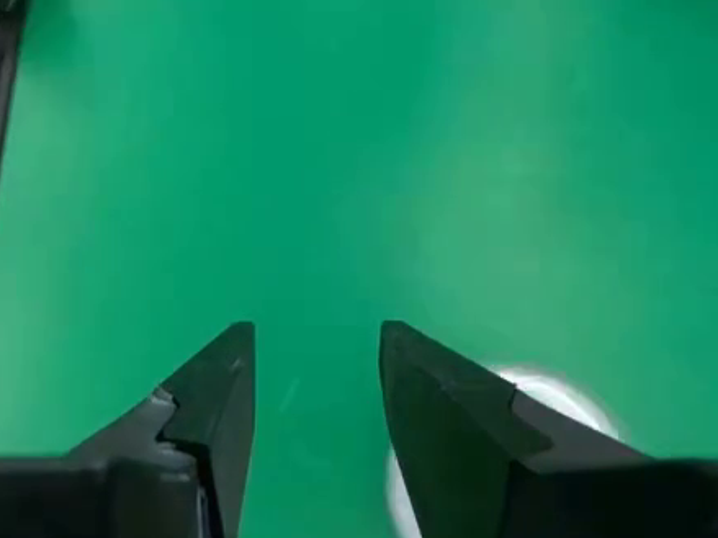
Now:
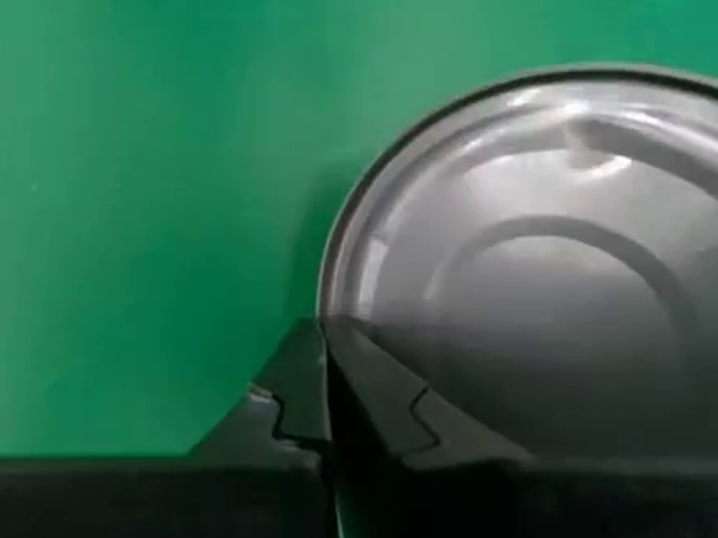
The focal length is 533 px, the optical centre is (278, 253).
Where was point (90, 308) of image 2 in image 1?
[198, 347]
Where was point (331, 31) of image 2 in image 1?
[314, 208]
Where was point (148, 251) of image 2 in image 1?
[225, 319]
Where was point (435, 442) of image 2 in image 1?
on the gripper
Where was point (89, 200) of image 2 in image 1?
[199, 295]
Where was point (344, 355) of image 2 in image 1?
on the gripper
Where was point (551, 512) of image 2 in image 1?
on the gripper
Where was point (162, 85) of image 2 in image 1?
[234, 240]
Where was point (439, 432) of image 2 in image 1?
on the gripper
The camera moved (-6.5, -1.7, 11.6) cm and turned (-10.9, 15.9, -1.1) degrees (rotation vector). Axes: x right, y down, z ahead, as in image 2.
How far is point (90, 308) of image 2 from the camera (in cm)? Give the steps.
Match in image 1: (198, 347)
Lens distortion: small
Without the rotation = (198, 347) rotated by (10.9, -15.9, 1.1) degrees = (37, 244)
Disparity in y = 244 - 308 = -64 px
Pixels from centre = 244 - 253 = -9 px
Depth = (focal length × move down - pixels from centre × move ahead) / disparity = (533 × (-1.7) - (-9) × 11.6) / (-64) = (-906.1 - (-104.4)) / (-64) = -801.7 / (-64) = 12.5 cm
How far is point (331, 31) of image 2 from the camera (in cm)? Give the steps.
Match in image 1: (314, 208)
Lens distortion: small
Without the rotation = (314, 208) rotated by (10.9, -15.9, 1.1) degrees = (164, 100)
Disparity in x = 164 - 331 = -167 px
Pixels from centre = 164 - 278 = -114 px
Depth = (focal length × move right - pixels from centre × move ahead) / disparity = (533 × (-6.5) - (-114) × 11.6) / (-167) = (-3464.5 - (-1322.4)) / (-167) = -2142.1 / (-167) = 12.8 cm
